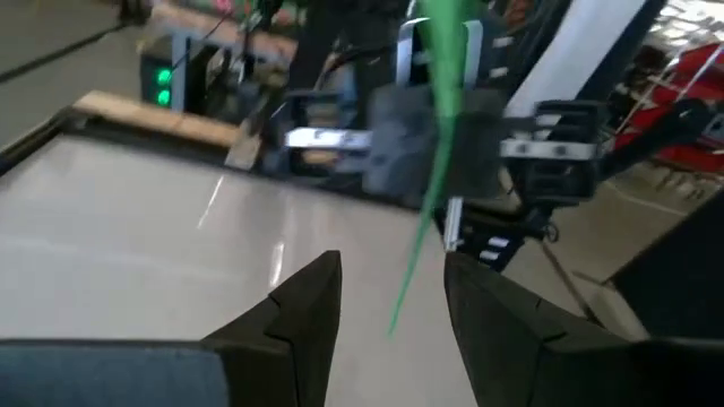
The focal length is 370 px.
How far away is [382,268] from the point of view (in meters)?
0.623

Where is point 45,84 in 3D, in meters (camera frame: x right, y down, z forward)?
(-2.028, -0.780, 2.308)

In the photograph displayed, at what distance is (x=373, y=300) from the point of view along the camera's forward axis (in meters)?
0.558

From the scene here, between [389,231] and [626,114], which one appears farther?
[626,114]

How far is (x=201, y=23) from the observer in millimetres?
1485

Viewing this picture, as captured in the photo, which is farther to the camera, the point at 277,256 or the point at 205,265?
the point at 277,256

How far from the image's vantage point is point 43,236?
46.7 centimetres

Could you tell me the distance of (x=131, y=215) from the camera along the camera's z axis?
54.2 cm

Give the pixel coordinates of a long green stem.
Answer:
(436, 170)

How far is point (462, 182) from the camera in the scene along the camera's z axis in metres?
0.186

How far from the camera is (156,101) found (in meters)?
2.059

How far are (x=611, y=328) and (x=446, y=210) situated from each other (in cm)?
188.7

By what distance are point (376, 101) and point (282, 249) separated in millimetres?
429

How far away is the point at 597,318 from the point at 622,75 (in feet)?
4.582

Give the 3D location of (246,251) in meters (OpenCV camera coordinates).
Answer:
(-0.179, 0.068, 0.555)

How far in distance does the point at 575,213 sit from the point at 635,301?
1.138m

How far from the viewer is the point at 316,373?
0.072 m

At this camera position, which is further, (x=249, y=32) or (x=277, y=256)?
(x=249, y=32)
